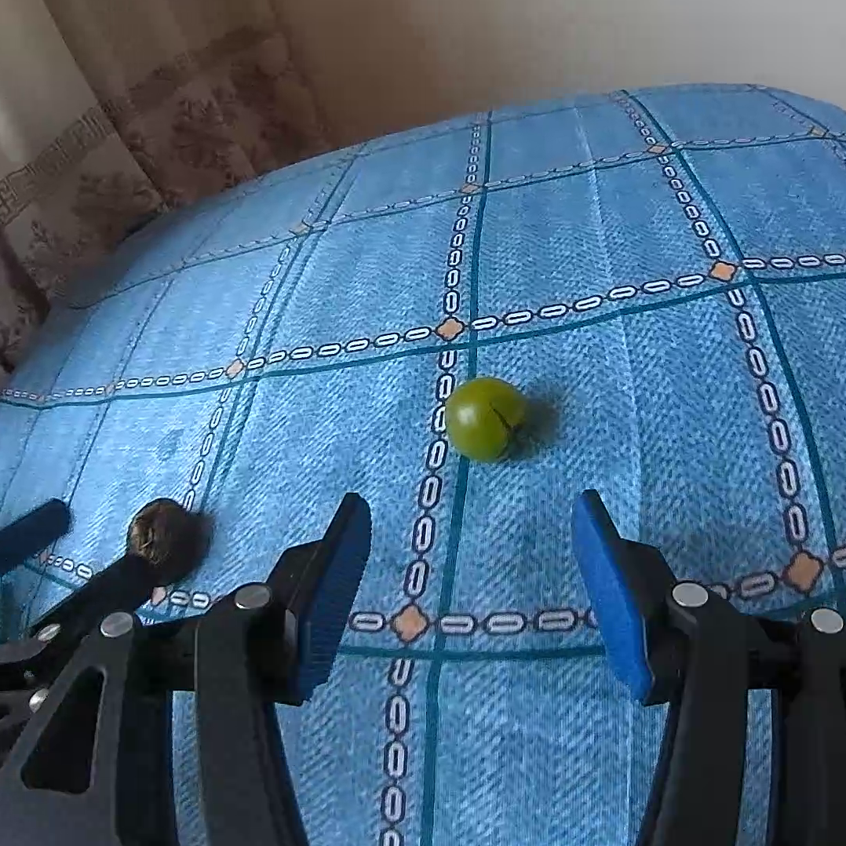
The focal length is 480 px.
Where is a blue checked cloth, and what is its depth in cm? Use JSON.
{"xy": [796, 380], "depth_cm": 14.9}
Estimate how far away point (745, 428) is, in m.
0.147
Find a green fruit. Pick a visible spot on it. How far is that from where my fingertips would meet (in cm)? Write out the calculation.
Where the fingertips would meet: pixel (475, 512), depth ≈ 12.9 cm
Green fruit: pixel (486, 411), depth ≈ 15.9 cm
Forward = object depth − fingertip depth = 15.9 − 12.9 = 3.0 cm
Right of the fingertips ≈ 0.4 cm
Down from the fingertips ≈ -2.6 cm
Distance = √(forward² + right² + down²) = √(3.0² + 0.4² + (-2.6)²) = 4.0 cm
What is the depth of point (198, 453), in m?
0.215
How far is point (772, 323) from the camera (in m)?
0.166
